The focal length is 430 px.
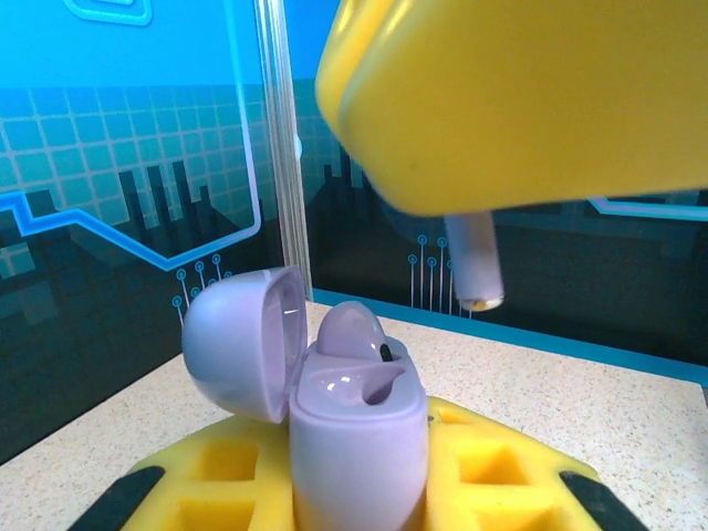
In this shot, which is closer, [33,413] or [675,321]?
[33,413]

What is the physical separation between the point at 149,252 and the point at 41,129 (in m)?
0.204

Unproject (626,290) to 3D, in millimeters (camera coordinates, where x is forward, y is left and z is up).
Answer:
(617, -394, -37)

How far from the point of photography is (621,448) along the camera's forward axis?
1.510 ft

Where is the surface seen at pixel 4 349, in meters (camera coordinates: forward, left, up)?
(0.484, 0.396, -0.096)

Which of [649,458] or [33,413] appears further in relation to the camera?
[33,413]

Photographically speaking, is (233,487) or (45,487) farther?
(45,487)

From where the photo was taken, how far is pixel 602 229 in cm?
60.7

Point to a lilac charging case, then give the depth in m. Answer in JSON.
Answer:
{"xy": [356, 431], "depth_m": 0.053}

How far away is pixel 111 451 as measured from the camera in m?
0.502

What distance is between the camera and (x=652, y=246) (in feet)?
1.911

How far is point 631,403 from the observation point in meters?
0.524

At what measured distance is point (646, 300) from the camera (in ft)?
1.995

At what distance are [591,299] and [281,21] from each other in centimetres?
68.1

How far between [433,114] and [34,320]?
613 mm

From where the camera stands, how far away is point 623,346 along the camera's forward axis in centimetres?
64.5

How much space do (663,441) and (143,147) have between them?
2.417 ft

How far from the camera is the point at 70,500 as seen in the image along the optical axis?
0.441m
